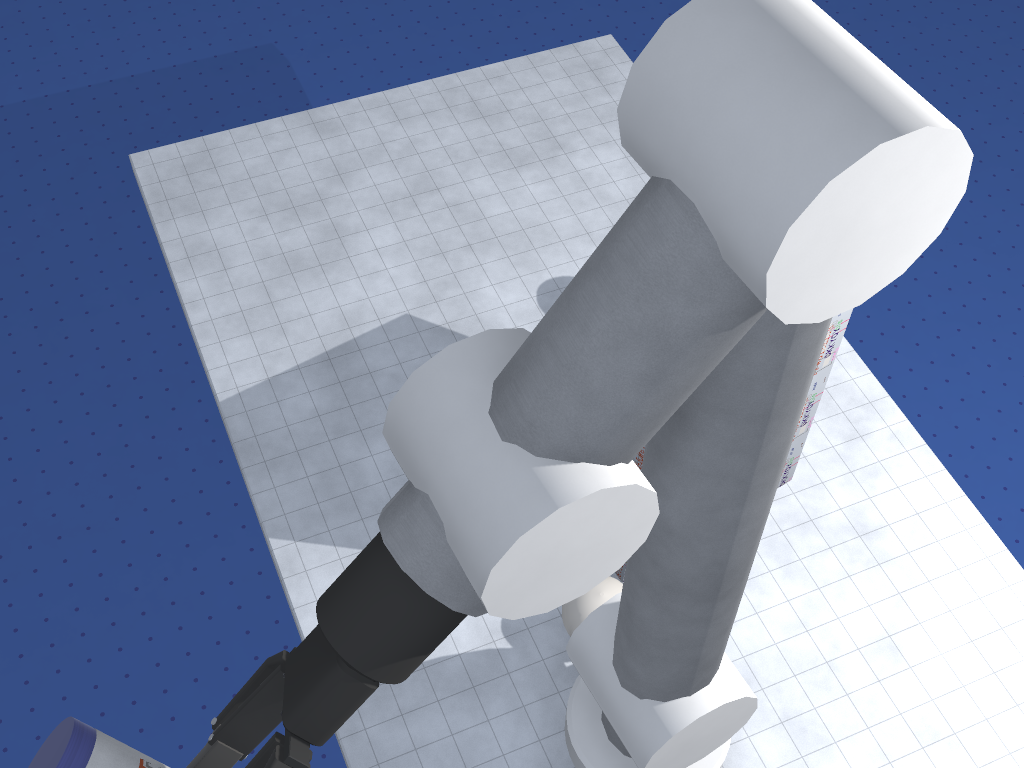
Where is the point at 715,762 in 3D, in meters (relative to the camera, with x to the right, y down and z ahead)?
(0.168, 0.313, 1.034)

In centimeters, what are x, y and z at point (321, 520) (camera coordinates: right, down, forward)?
(-18.4, 13.2, 121.0)

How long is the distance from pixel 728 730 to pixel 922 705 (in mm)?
225

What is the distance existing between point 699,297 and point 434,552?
0.199 metres

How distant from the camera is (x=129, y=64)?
2772mm

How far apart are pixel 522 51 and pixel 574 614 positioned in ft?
6.514

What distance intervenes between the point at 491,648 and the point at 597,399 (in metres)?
0.586

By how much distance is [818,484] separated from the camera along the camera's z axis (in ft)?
4.101

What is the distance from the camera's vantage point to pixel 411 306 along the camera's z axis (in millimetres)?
1383

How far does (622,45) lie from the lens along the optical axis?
2858mm

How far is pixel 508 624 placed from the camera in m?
1.146

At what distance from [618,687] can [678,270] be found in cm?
49.3

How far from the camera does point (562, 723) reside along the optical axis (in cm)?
108.9

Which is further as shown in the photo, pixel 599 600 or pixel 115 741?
pixel 599 600

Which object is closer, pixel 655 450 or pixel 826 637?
pixel 655 450

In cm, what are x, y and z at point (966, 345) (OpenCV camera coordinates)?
(84.4, -7.2, 232.6)

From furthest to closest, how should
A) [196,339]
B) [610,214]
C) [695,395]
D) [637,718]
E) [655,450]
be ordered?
[610,214] → [196,339] → [637,718] → [655,450] → [695,395]

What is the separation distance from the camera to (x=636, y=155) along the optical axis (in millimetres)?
580

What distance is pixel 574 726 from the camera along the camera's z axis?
1.051 meters

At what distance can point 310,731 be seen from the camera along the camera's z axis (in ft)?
2.277

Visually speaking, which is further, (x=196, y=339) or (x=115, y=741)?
(x=196, y=339)

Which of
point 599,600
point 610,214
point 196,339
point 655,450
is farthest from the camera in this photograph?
point 610,214

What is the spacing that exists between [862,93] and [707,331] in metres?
0.127
